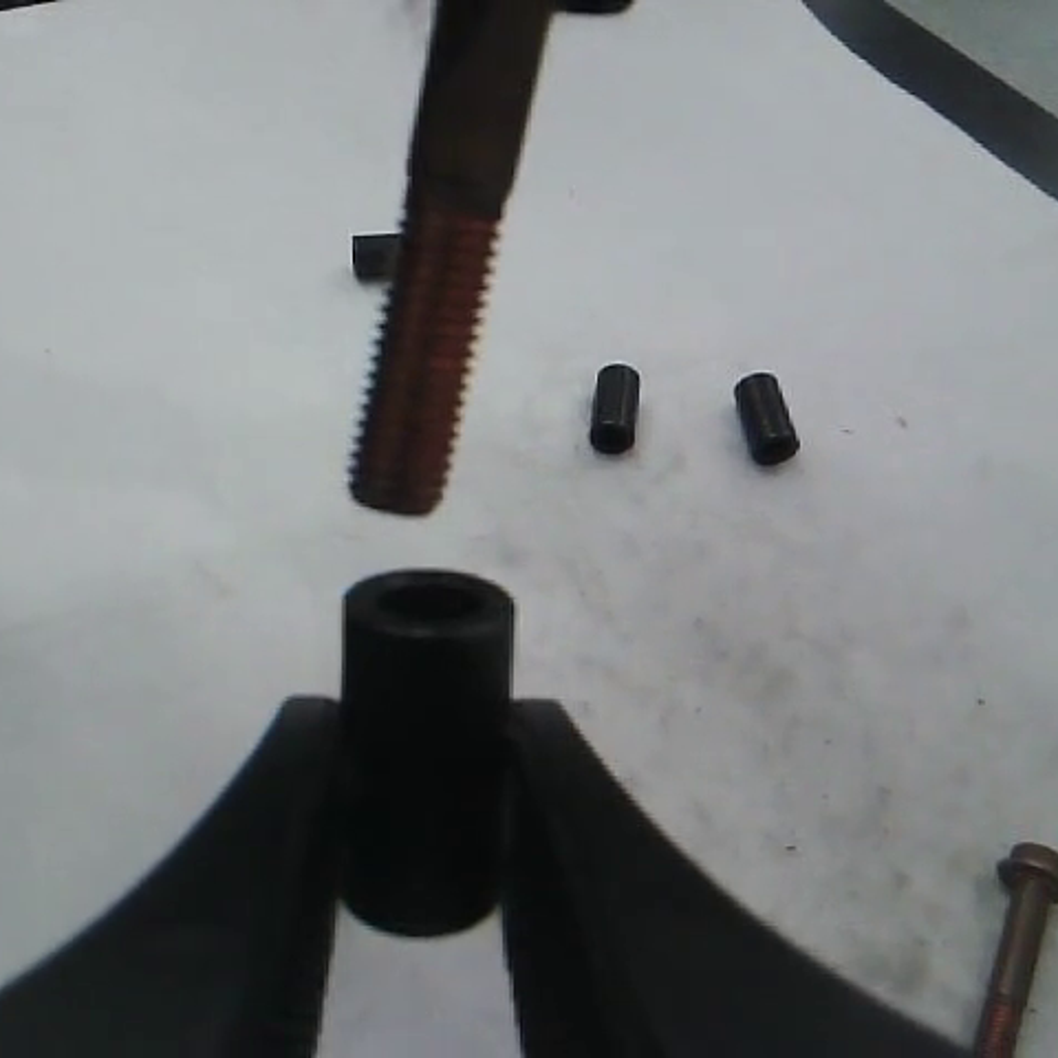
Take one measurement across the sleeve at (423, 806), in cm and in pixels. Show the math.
Real span ≈ 3.7 cm
Endpoints: (420, 936), (429, 570)
Span in pixels = √((429 - 420)² + (936 - 570)²) = 366 px
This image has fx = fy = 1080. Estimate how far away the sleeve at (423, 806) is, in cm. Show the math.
Distance from the camera = focal length · real span / span in pixels = 1080 · 3.7 / 366 = 10.9 cm
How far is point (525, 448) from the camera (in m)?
0.418
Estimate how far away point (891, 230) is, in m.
0.516
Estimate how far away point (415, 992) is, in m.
0.291
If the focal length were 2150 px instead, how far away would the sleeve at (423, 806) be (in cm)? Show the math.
Distance from the camera = focal length · real span / span in pixels = 2150 · 3.7 / 366 = 21.7 cm
